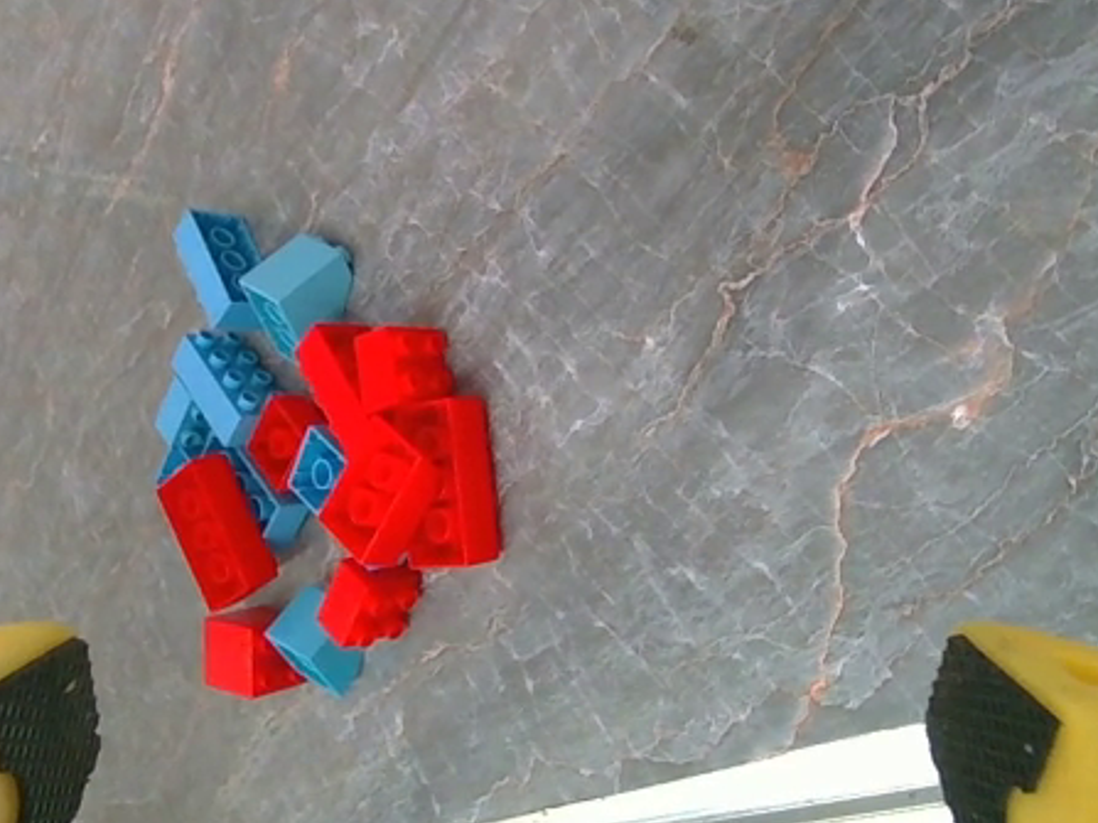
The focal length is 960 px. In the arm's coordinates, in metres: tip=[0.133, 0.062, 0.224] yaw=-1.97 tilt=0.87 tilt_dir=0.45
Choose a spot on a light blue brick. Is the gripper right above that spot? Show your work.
Light blue brick: at (295, 288)
Going straight down, the gripper lands at: (1049, 479)
Error right in the image ≈ -0.286 m
Error up in the image ≈ 0.066 m
Image right, in the arm's axes = (cos(yaw), sin(yaw)) = (cos(-1.97), sin(-1.97)) = (-0.389, -0.921)
Image up, in the arm's axes = (-sin(yaw), cos(yaw)) = (0.921, -0.389)
Move = error right · image right + error up · image up = -0.286 · (-0.389, -0.921) + 0.066 · (0.921, -0.389) = (0.172, 0.238) m
Target = tip + move = (0.133, 0.062) + (0.172, 0.238) = (0.305, 0.300) m
Distance to move = √(0.172² + 0.238²) = 0.294 m
Lined up (within 0.02 m)? 0.294 ≥ 0.02, so no
